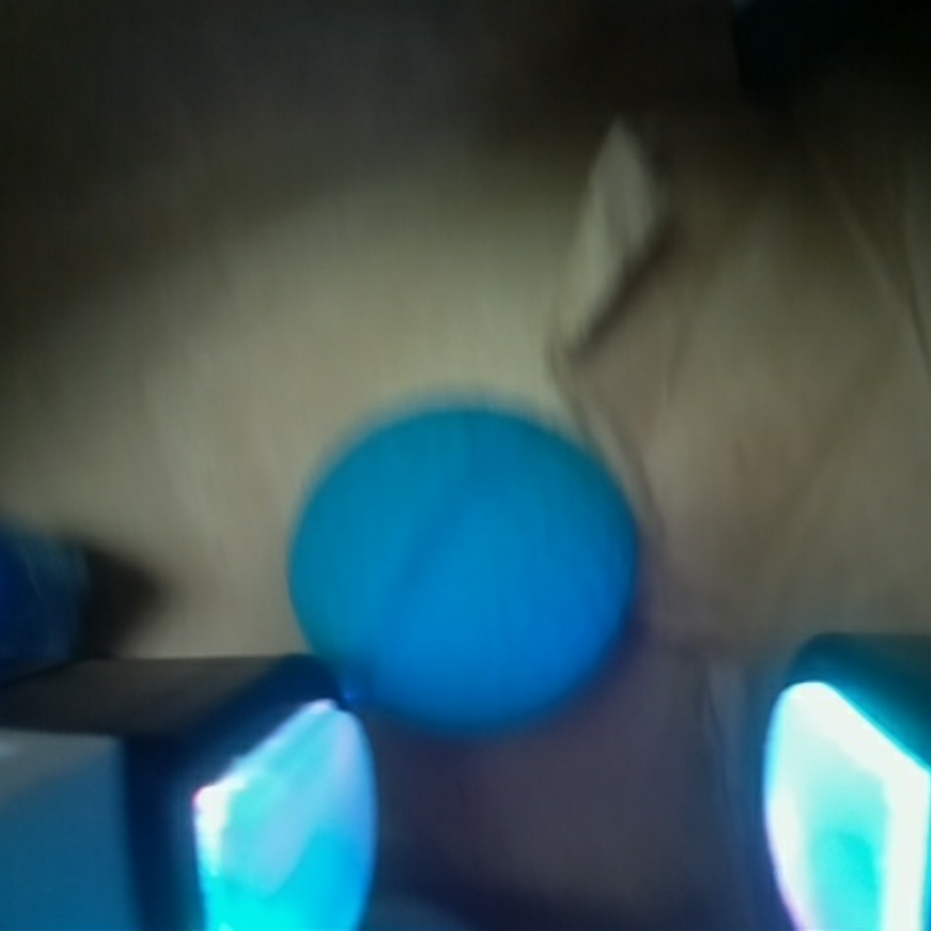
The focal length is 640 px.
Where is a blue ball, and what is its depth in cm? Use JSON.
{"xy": [518, 609], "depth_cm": 6.4}
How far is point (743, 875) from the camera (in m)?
0.087
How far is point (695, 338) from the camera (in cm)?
9.0
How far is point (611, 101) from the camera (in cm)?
9.6
